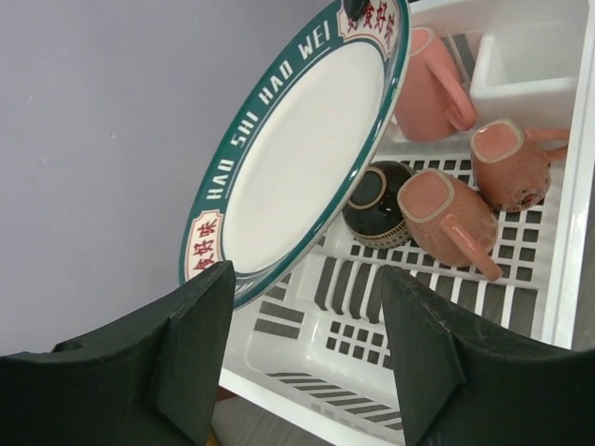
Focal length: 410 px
[request] If the hand keeps moving straight where it points, how far until the fingertips are level with the plate located at x=297, y=146?
(A) 0.314 m (B) 0.111 m (C) 0.527 m (D) 0.187 m
[reply] (B)
[request] How far is the plate located at x=297, y=146 displaced sideways from the gripper fingers?
[reply] left: 0.006 m
[request] Project the fingertip-to-pink glazed ceramic mug located at x=434, y=113 vector onto the approach axis: how long is it?
(A) 0.166 m (B) 0.503 m (C) 0.289 m
[reply] (C)
[request] Which way should I jog the tool to line it up with the pink glazed ceramic mug located at x=434, y=113, left or right?
(A) right (B) left
[reply] (A)
